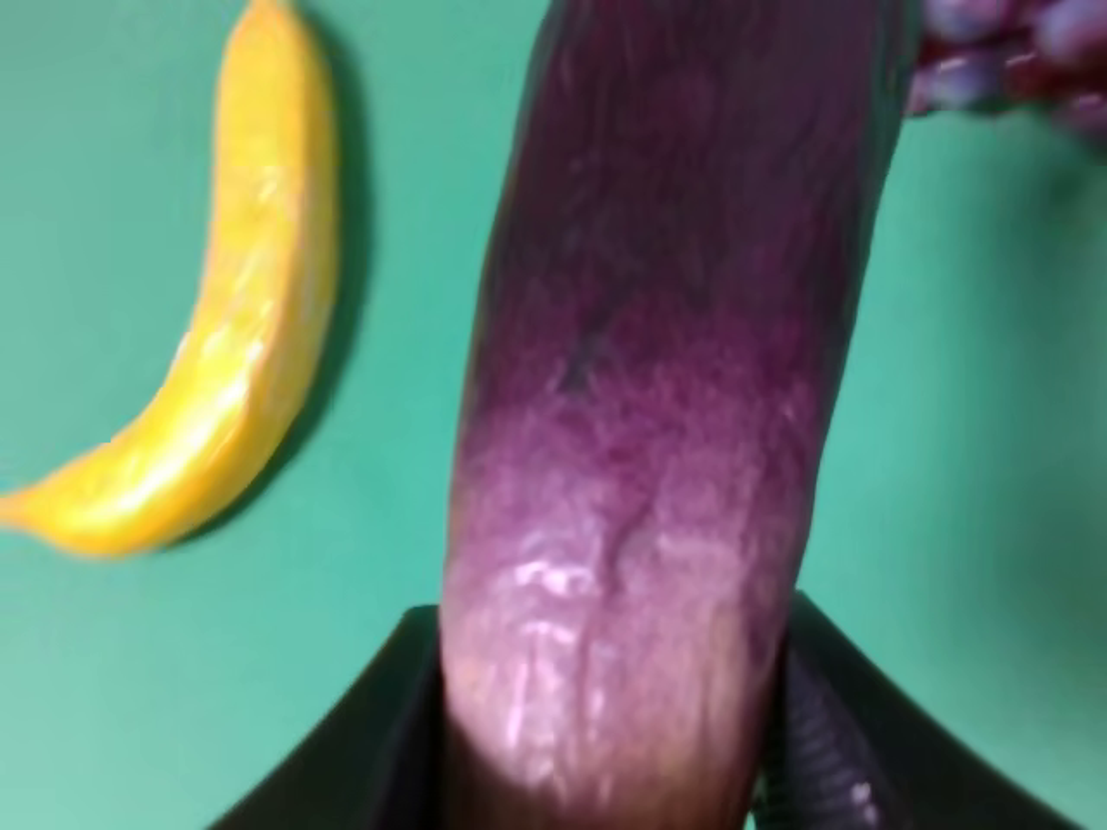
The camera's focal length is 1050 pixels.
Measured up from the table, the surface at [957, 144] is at 0.0 inches.
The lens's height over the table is 11.9 inches.
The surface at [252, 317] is 1.2 inches above the table.
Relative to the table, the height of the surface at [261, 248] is 1.2 inches.
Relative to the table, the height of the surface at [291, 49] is 0.9 inches.
